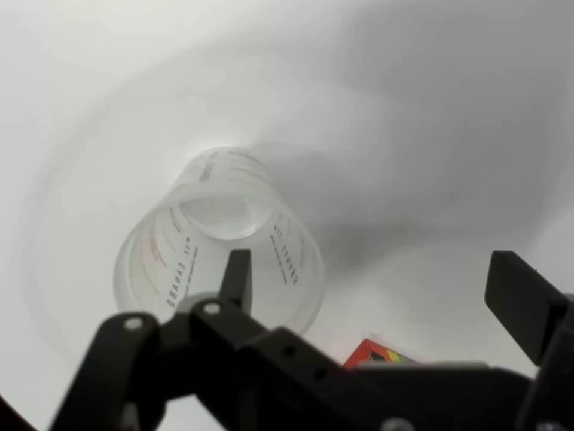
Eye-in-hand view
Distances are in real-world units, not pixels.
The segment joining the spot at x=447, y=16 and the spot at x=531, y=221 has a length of 16 centimeters.
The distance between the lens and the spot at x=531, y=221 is 33 centimeters.
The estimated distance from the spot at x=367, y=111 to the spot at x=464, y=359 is 24 centimeters.
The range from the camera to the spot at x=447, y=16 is 27 centimeters.
